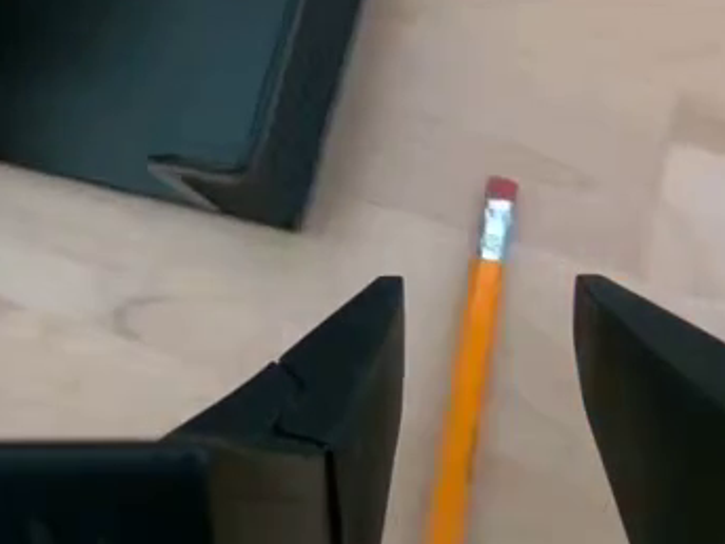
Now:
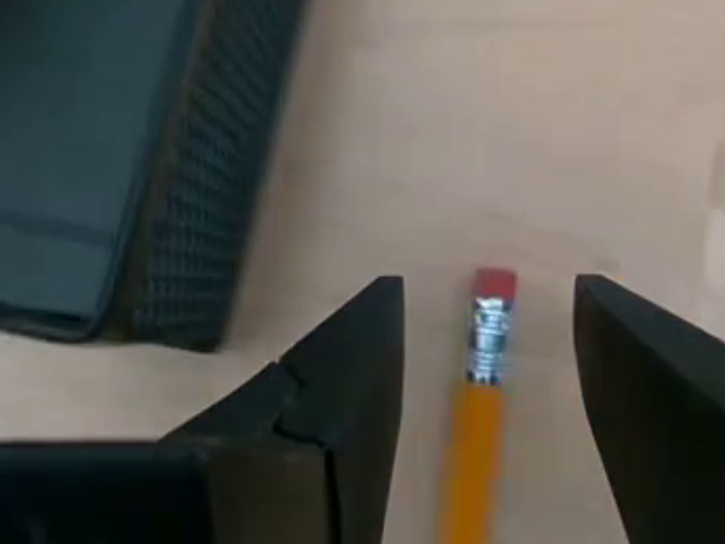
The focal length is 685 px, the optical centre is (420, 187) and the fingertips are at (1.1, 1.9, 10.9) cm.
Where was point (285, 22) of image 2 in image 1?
out of view
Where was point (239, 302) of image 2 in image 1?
[313, 198]
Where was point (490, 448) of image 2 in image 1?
[493, 308]
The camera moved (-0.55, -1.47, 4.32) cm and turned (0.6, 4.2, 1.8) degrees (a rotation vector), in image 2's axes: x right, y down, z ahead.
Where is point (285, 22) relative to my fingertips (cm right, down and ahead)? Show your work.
In image 1: out of view, so can't triangulate
Depth ≈ 12.0 cm
Right of the camera = (x - centre x) * depth / focal length = (285 - 420) * 12.0 / 685 = -2.4 cm
Down from the camera = (y - centre y) * depth / focal length = (22 - 187) * 12.0 / 685 = -2.9 cm
Offset = (right, down, depth) - fingertips = (-2.4, -2.9, 12.0) - (1.1, 1.9, 10.9) = (-3.5, -4.8, 1.1) cm
Between the fingers? no
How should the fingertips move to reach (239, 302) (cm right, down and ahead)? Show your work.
In image 1: (313, 198)
Lens distortion: small
Corrected for the turn = (313, 198) rotated by (-0.6, -4.2, -1.8) degrees = (261, 210)
Parallax in y = 210 - 302 = -92 px
Pixels from centre = 210 - 187 = 23 px
Depth = (focal length * move down - pixels from centre * move ahead) / parallax = (685 * (-1.47) - 23 * 4.32) / (-92) = (-1006.95 - 99.36) / (-92) = -1106.31 / (-92) = 12.0 cm
Right of the camera = (x - centre x) * depth / focal length = (239 - 420) * 12.0 / 685 = -3.2 cm
Down from the camera = (y - centre y) * depth / focal length = (302 - 187) * 12.0 / 685 = 2.0 cm
Offset = (right, down, depth) - fingertips = (-3.2, 2.0, 12.0) - (1.1, 1.9, 10.9) = (-4.3, 0.1, 1.1) cm
Between the fingers? maybe
